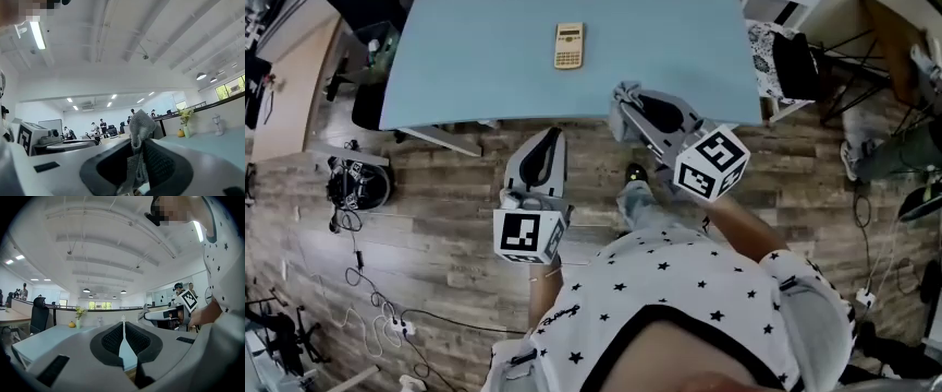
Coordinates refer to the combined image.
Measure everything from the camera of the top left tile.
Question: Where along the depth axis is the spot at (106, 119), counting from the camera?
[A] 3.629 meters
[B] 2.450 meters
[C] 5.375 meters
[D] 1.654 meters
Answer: [C]

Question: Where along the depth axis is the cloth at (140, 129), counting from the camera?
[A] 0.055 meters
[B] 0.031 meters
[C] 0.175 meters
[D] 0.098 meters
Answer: [D]

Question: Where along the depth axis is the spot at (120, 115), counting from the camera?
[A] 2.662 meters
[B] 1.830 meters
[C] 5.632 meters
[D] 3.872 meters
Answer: [C]

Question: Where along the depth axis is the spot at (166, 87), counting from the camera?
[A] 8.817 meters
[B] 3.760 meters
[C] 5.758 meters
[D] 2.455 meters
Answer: [B]

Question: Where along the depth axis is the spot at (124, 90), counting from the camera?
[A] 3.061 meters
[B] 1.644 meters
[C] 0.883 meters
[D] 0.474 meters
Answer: [A]

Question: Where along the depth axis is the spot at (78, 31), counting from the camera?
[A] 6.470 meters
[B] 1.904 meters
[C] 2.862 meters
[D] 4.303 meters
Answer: [B]

